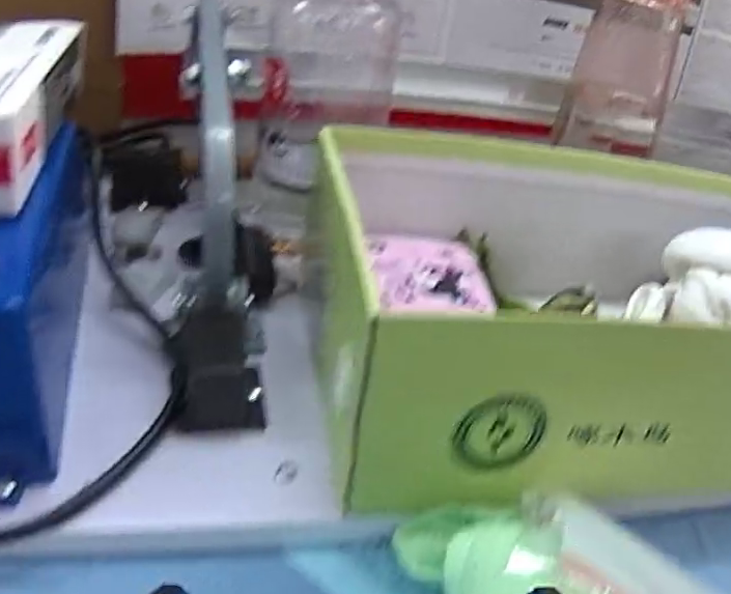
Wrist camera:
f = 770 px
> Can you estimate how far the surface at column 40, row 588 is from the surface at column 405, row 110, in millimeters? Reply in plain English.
The estimated distance from the surface at column 40, row 588 to the surface at column 405, row 110 is 308 mm.
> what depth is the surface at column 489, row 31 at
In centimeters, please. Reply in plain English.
Measured from the camera, the surface at column 489, row 31 is 47.4 cm away.
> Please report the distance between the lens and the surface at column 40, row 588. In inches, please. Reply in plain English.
The depth of the surface at column 40, row 588 is 9.2 in.
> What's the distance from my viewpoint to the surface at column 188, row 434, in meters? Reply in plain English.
The distance from the camera to the surface at column 188, row 434 is 0.288 m.
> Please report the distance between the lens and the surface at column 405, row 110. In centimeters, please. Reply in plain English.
Seen from the camera, the surface at column 405, row 110 lies at a depth of 42.4 cm.
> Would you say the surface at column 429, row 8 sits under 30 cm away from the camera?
No.
